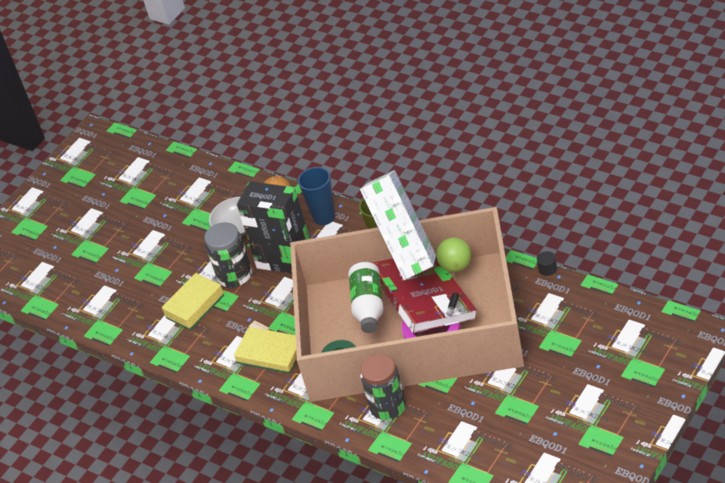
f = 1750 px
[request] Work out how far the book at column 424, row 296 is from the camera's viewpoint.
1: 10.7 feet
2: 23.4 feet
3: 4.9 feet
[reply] 1: 10.7 feet
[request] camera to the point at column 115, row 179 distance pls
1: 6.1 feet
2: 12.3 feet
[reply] 2: 12.3 feet
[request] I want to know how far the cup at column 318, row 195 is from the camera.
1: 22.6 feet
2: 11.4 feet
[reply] 2: 11.4 feet
